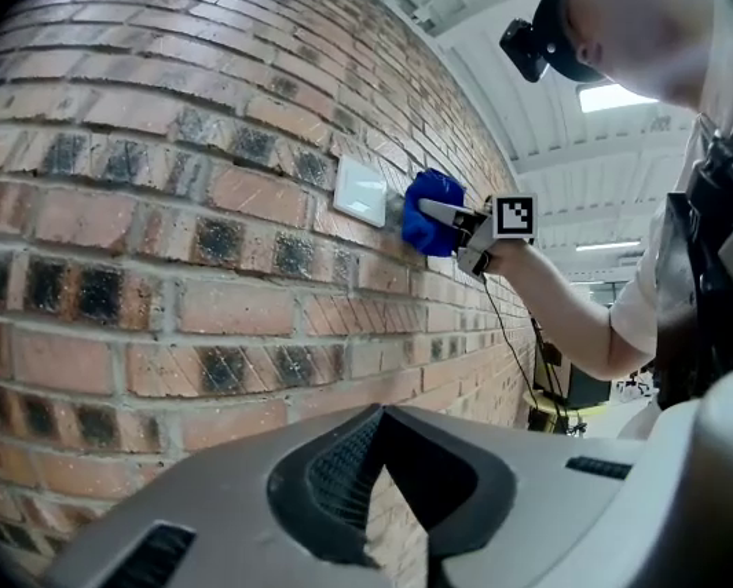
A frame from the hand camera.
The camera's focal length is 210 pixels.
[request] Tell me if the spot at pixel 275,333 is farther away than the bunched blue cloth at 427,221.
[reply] no
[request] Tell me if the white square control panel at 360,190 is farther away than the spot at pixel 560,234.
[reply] no
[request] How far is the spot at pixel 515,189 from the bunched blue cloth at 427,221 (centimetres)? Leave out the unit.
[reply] 201.4
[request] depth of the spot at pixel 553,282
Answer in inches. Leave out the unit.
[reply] 10.1
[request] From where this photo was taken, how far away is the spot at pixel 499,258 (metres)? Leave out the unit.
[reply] 0.300
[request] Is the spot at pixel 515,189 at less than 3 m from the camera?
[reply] yes
